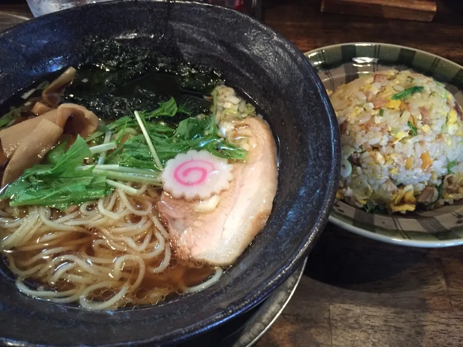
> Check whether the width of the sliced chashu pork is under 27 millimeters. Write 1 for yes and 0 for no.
0
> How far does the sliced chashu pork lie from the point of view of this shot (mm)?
I'd say 295 millimeters.
